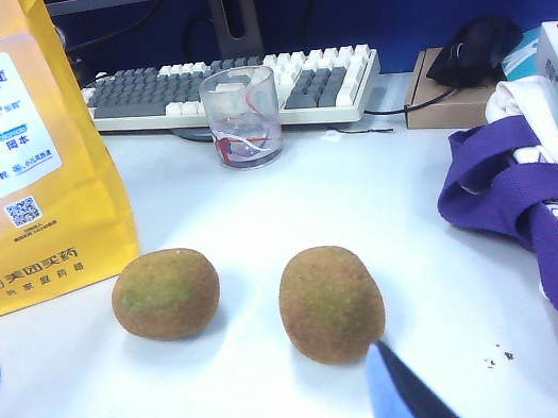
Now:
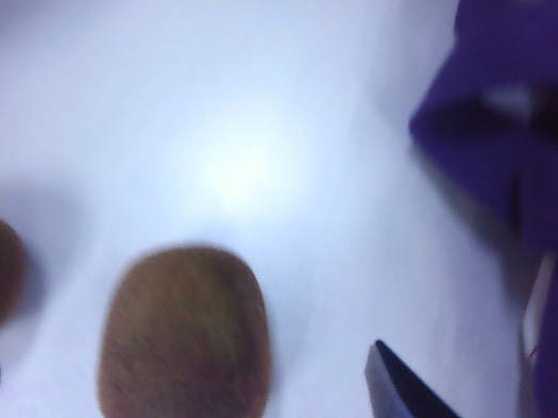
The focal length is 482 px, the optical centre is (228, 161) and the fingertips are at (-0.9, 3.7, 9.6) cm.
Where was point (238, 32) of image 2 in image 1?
[323, 185]
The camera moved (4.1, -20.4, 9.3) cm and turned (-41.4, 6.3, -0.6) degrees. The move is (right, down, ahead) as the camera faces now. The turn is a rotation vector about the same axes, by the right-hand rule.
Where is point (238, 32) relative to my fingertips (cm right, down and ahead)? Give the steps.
In image 1: (323, 185)
Lens distortion: small
With the camera's turn undone = (323, 185) rotated by (41.4, -6.3, 0.6) degrees = (286, -219)
Disparity in y = -219 − 32 = -251 px
Pixels from centre = -219 − 161 = -380 px
Depth = (focal length × move down − pixels from centre × move ahead) ÷ disparity = (482 × (-20.4) − (-380) × 9.3) ÷ (-251) = (-9832.8 − (-3534)) ÷ (-251) = -6298.8 ÷ (-251) = 25.1 cm
Right of the camera = (x − centre x) × depth ÷ focal length = (238 − 228) × 25.1 ÷ 482 = 0.5 cm
Down from the camera = (y − centre y) × depth ÷ focal length = (32 − 161) × 25.1 ÷ 482 = -6.7 cm
Offset = (right, down, depth) − fingertips = (0.5, -6.7, 25.1) − (-0.9, 3.7, 9.6) = (1.4, -10.4, 15.5) cm
Between the fingers? no
